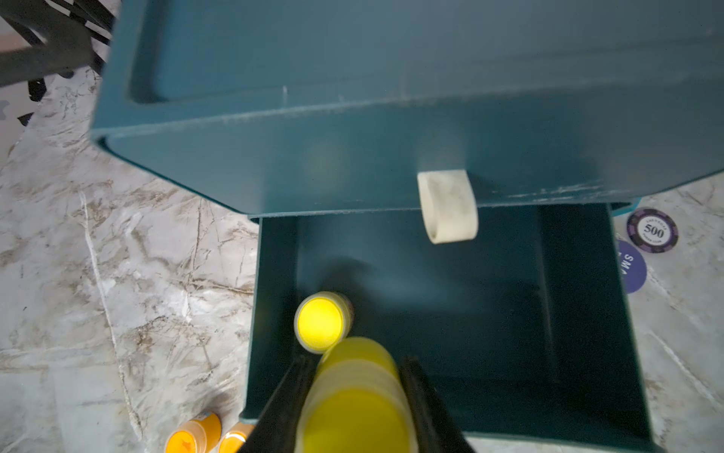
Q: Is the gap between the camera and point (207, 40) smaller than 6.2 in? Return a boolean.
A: True
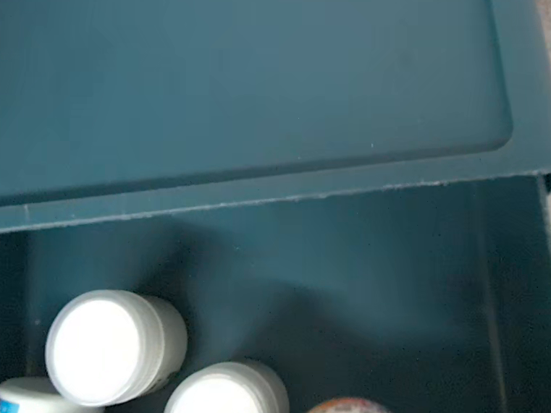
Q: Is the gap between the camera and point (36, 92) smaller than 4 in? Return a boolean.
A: False
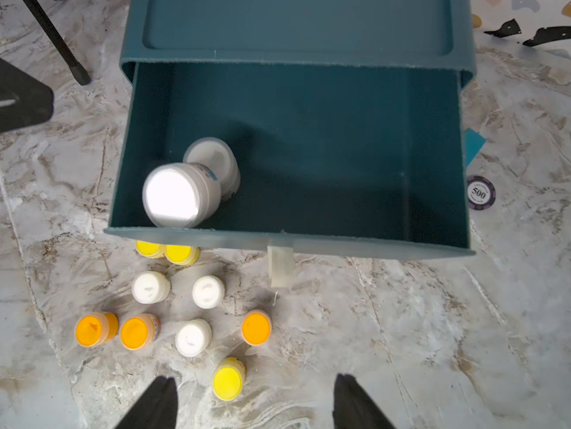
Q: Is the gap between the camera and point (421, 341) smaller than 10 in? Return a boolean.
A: False
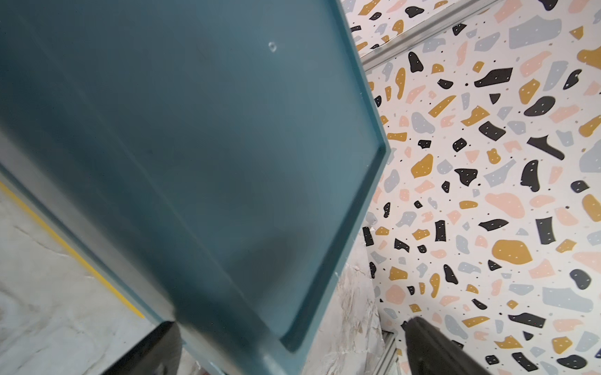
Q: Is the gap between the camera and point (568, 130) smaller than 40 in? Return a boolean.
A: True
